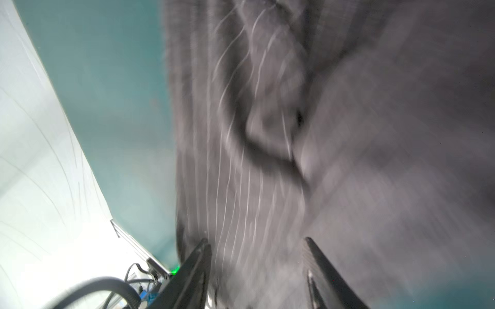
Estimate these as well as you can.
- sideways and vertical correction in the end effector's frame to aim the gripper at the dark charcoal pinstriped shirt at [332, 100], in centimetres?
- The gripper should go 5.3 centimetres to the right and 6.5 centimetres up.
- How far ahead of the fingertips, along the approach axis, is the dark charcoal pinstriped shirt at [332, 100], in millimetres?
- It's 48 millimetres.
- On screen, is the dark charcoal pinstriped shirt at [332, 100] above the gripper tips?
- Yes.
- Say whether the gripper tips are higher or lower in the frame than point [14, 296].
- In the frame, the gripper tips appear higher than point [14, 296].
